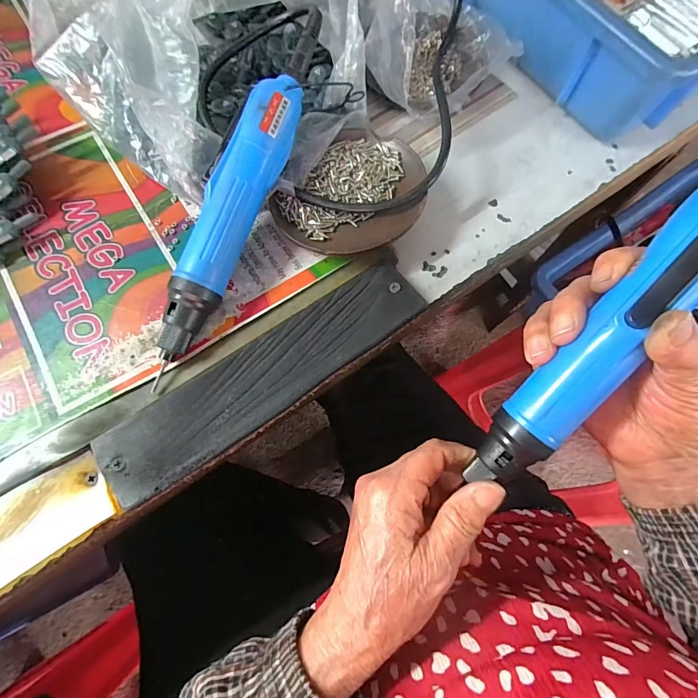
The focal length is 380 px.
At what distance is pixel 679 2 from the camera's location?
0.35 m

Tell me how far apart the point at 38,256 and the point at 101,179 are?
7.7 cm

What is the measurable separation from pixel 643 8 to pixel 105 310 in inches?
21.35

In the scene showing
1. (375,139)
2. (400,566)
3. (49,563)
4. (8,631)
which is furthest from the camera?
(8,631)

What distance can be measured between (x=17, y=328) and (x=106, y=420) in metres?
0.10

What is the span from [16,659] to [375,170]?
110.0 cm

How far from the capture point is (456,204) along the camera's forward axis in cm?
30.8

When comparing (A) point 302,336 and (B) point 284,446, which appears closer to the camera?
(A) point 302,336

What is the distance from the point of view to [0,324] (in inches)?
10.30

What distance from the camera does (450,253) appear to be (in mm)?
294

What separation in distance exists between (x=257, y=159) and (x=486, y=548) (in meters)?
0.33

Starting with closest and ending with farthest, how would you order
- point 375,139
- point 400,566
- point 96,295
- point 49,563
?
1. point 400,566
2. point 49,563
3. point 96,295
4. point 375,139

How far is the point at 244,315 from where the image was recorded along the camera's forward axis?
0.27m

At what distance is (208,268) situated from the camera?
0.24 metres

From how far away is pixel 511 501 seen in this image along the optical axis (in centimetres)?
42.1

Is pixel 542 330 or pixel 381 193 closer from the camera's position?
pixel 542 330

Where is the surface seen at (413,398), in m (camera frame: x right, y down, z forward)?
(0.074, 0.057, 0.434)

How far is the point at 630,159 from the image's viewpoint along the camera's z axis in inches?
12.97

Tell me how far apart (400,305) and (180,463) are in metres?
0.17

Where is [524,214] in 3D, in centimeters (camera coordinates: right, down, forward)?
(14.1, -10.8, 30.7)

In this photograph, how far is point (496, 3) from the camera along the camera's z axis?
339 millimetres

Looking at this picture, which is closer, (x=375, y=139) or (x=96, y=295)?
(x=96, y=295)

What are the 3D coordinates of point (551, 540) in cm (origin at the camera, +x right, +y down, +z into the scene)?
(16.9, 15.9, 31.8)
